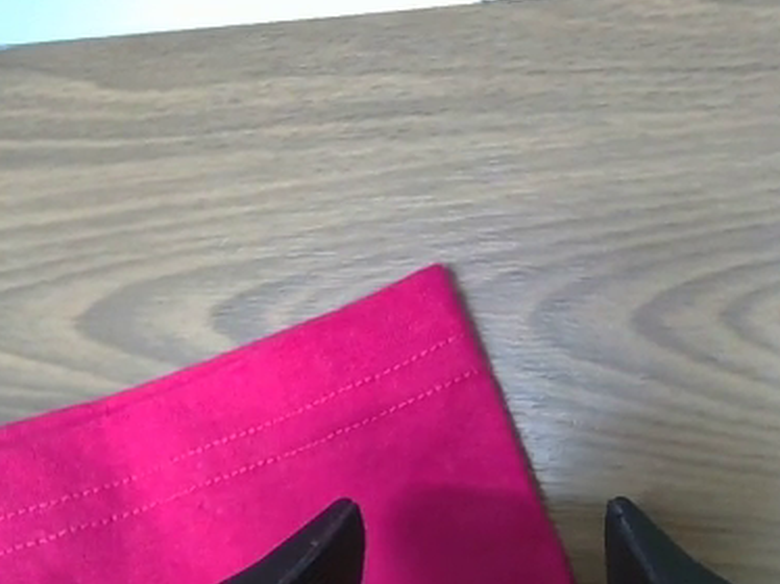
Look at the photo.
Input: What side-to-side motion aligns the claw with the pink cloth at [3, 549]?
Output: Left 10.2 centimetres
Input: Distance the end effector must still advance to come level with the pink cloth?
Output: 0.7 centimetres
